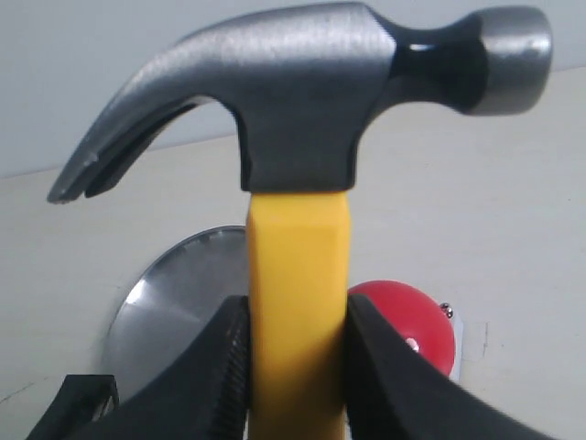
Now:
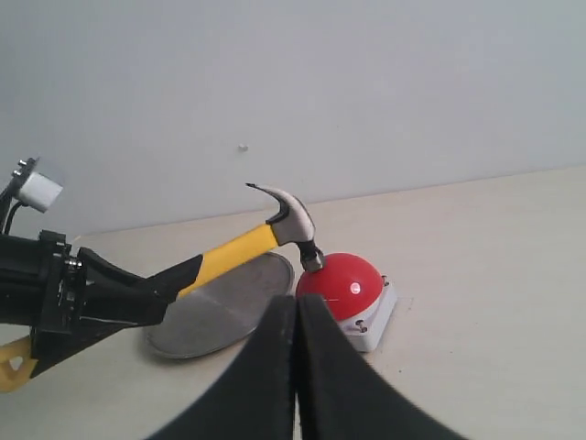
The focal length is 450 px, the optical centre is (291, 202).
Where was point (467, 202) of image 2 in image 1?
[524, 121]
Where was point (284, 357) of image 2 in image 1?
on the gripper
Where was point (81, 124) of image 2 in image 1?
out of view
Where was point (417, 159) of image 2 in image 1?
hidden
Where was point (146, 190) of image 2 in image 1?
[63, 126]
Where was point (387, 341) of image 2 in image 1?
hidden
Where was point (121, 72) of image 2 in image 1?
out of view
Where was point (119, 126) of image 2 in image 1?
out of view
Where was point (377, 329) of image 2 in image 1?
hidden
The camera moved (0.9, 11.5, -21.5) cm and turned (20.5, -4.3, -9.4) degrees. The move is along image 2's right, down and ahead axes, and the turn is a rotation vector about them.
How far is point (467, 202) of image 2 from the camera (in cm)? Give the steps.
In image 1: (524, 121)
Lens distortion: small
With the camera's turn undone = (524, 121) rotated by (-20.5, 4.3, 9.4) degrees = (570, 328)
Shift in y = 328 - 202 = 126 px
Pixels from centre = 328 - 202 = 126 px
Depth = (focal length × move down - pixels from centre × move ahead) / shift = (450 × 11.5 - 126 × (-21.5)) / 126 = (5175 - (-2709)) / 126 = 7884 / 126 = 62.6 cm
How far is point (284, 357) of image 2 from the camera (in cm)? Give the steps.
In image 1: it moves with the camera, so can't triangulate
Depth ≈ 8.5 cm
